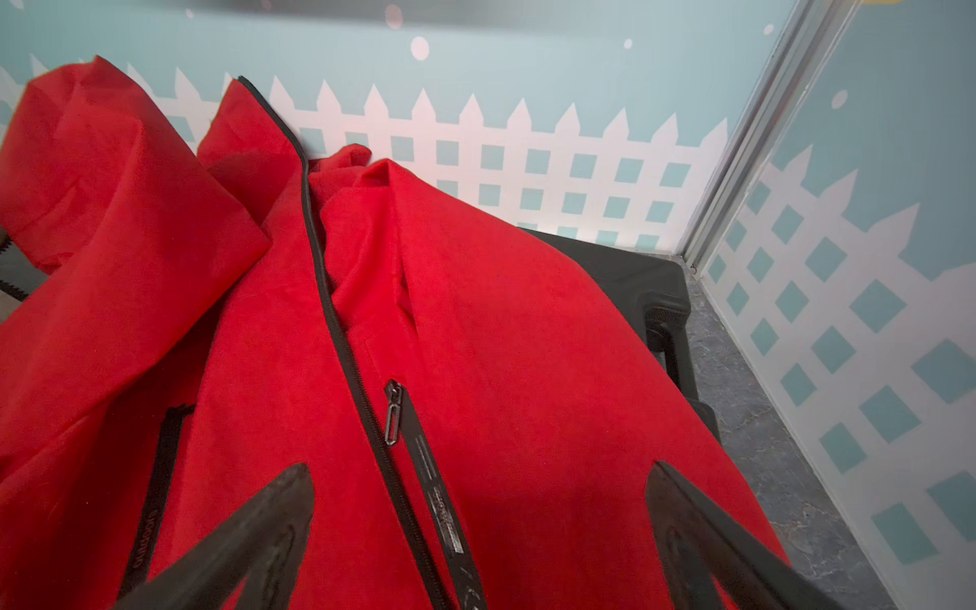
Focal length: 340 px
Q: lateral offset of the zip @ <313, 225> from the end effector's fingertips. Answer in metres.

Left by 0.149 metres

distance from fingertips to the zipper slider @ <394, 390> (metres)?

Roughly 0.148 metres

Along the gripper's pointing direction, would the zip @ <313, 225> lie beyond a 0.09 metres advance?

Yes

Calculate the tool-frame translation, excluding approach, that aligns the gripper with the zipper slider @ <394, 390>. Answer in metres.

Left by 0.060 metres and down by 0.069 metres

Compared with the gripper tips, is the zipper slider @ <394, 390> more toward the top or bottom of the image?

Top

